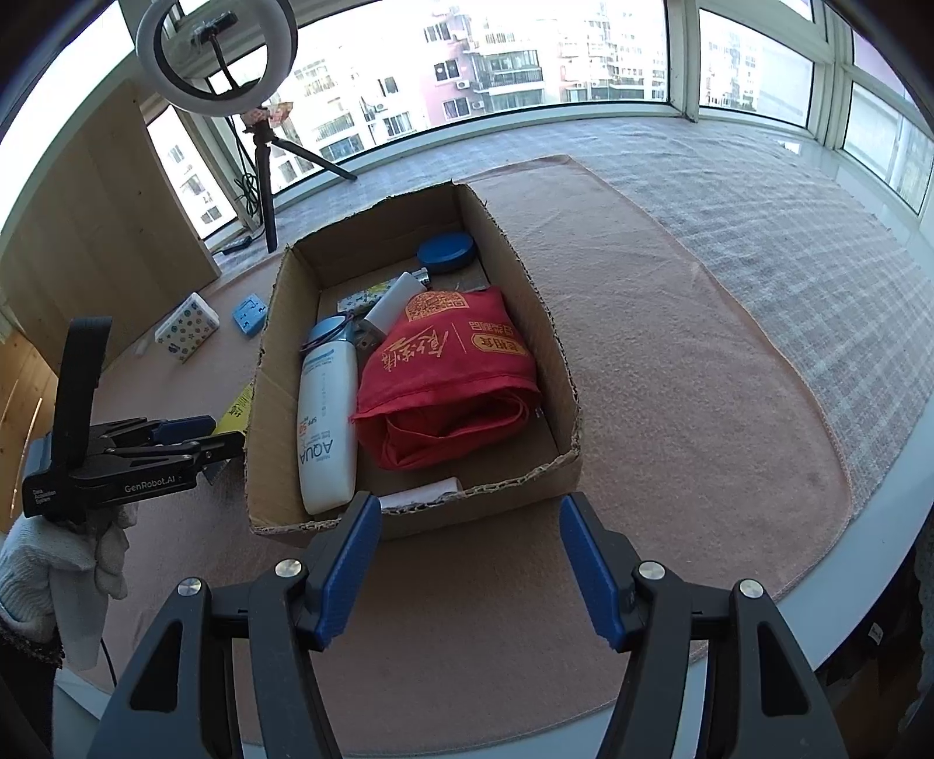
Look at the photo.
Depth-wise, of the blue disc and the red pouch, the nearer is the red pouch.
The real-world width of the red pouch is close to 9.9 cm.
